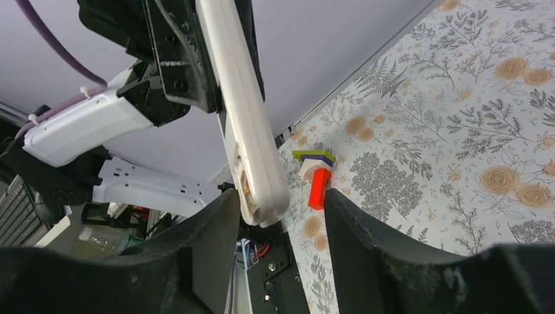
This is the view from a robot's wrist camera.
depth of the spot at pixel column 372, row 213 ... 48.5 cm.
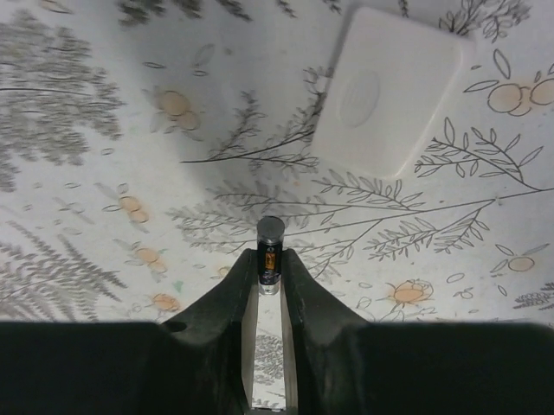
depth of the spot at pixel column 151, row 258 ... 19.6 cm.
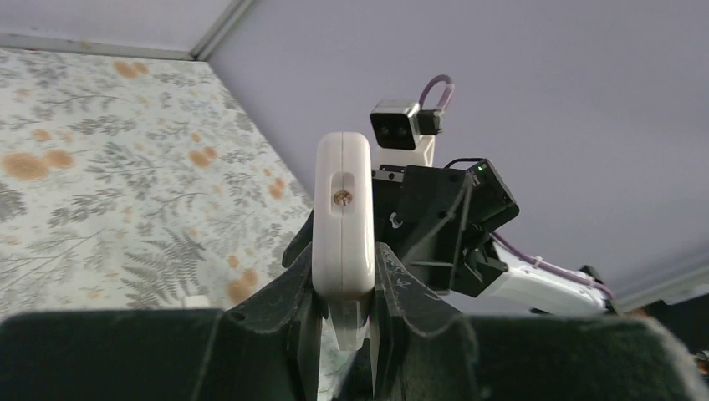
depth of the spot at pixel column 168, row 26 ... 72.7 cm.
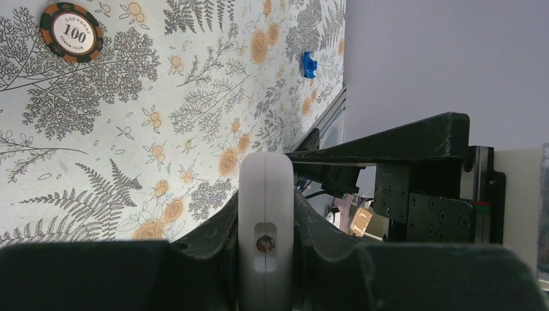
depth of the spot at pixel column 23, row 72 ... 18.3 cm.
